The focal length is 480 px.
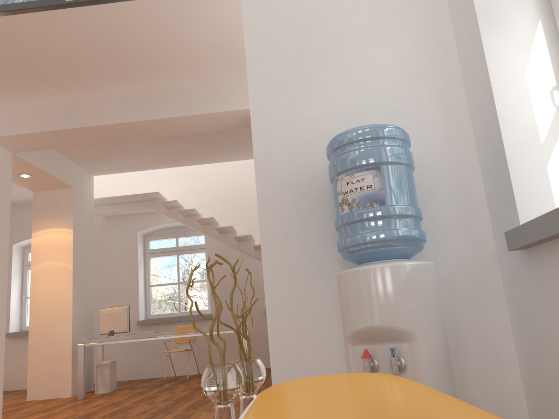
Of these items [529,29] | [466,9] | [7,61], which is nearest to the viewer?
[529,29]

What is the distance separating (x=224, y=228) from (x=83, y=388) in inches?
121

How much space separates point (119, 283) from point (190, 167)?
8.26 ft

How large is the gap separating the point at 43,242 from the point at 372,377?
766cm

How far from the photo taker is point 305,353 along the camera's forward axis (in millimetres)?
2256

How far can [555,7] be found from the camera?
7.16 ft

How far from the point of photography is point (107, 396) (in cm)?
633

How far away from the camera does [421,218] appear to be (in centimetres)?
204

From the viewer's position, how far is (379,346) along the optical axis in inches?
73.8

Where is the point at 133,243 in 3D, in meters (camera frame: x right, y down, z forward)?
(-2.73, 0.64, 9.04)

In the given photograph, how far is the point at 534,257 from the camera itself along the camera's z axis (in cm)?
193

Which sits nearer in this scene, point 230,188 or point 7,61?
point 7,61

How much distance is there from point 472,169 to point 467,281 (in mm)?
553

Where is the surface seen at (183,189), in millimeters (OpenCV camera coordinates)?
(-1833, -379, 9210)

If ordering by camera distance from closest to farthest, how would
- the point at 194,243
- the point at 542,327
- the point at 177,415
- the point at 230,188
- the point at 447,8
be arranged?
the point at 542,327
the point at 447,8
the point at 177,415
the point at 230,188
the point at 194,243

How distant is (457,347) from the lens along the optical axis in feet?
7.28

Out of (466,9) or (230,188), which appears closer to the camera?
(466,9)

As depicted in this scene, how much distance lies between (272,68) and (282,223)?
2.79 feet

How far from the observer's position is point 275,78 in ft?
8.48

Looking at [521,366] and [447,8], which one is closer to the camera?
[521,366]

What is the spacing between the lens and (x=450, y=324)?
2244 millimetres

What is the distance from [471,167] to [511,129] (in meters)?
0.32

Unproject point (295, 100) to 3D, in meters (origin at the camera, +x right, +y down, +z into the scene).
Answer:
(0.08, -0.57, 2.55)
